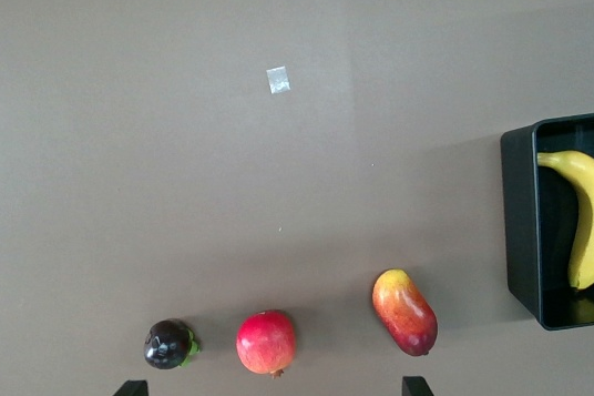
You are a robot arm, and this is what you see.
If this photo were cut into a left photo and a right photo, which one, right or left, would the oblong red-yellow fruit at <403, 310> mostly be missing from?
Left.
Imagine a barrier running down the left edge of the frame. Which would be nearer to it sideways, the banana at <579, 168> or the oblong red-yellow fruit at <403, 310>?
The oblong red-yellow fruit.
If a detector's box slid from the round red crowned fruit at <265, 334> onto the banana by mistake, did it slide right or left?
Right.
